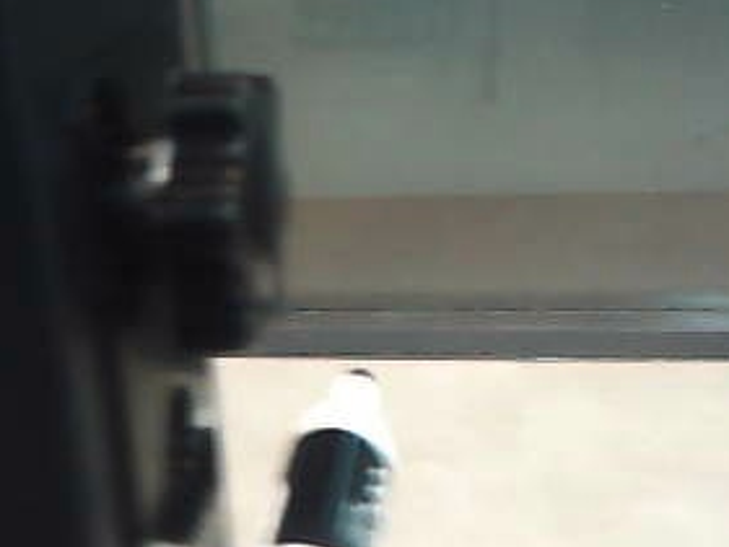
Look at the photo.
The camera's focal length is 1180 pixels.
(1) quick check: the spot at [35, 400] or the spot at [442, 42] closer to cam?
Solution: the spot at [35, 400]
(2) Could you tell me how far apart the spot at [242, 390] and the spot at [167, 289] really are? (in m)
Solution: 1.70 m
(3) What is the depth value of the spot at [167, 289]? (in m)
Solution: 0.09 m
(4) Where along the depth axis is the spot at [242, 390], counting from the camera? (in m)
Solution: 1.76 m
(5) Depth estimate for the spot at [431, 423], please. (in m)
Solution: 1.69 m
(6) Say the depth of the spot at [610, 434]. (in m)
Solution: 1.66 m
